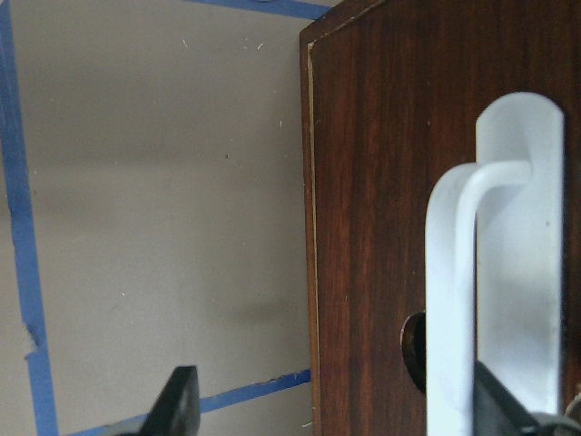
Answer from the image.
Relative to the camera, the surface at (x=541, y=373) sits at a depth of 133 millimeters.
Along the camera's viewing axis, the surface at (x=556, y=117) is 123 millimeters out.
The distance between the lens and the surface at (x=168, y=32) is 235 millimeters.
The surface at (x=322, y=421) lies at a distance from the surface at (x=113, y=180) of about 204 millimeters.
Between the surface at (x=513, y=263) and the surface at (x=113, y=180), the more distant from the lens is the surface at (x=113, y=180).
